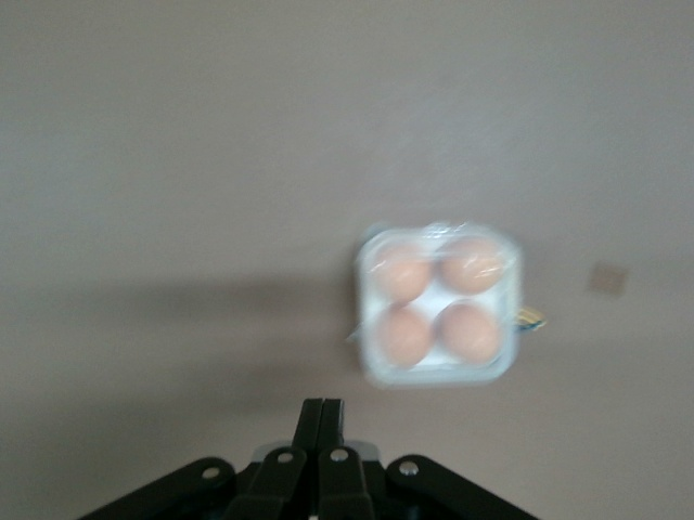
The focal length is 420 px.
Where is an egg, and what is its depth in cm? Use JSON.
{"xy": [471, 335], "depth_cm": 27.8}
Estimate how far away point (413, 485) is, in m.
0.10
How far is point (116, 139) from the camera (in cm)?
30.2
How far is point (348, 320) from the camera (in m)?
0.32
